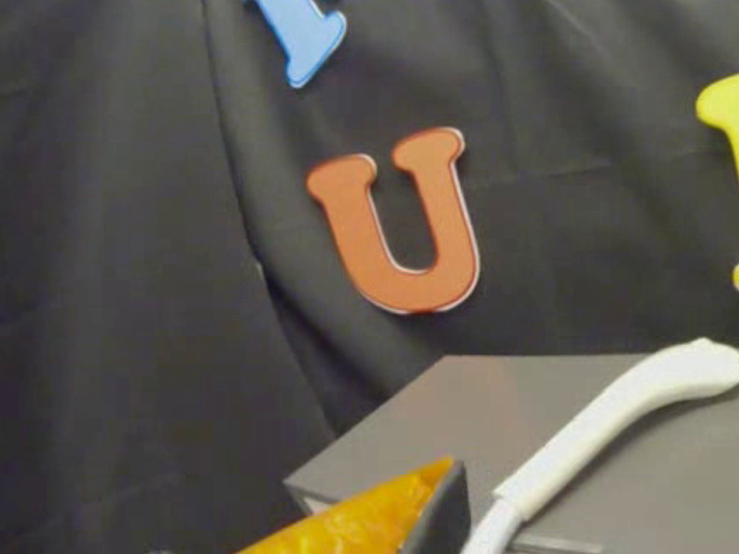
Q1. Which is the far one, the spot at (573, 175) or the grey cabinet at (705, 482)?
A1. the spot at (573, 175)

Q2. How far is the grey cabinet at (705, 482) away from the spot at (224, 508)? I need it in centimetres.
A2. approx. 82.1 centimetres

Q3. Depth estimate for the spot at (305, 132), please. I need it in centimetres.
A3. approx. 90.0 centimetres

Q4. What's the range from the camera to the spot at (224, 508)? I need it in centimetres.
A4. approx. 88.4 centimetres

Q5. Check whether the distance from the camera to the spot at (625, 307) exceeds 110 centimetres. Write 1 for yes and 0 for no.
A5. 0

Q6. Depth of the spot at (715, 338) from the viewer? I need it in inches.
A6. approx. 24.4 inches

